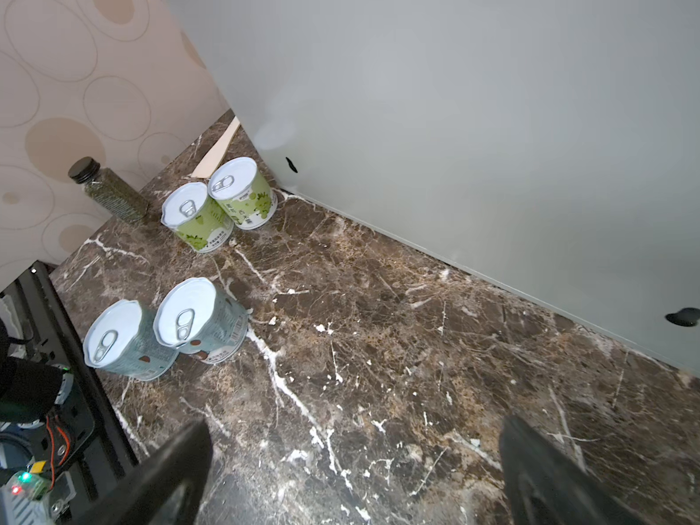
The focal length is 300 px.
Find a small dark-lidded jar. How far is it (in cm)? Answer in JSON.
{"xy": [104, 187], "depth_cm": 47.6}
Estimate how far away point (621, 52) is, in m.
0.118
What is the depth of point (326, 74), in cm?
22.5
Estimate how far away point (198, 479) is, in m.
0.089
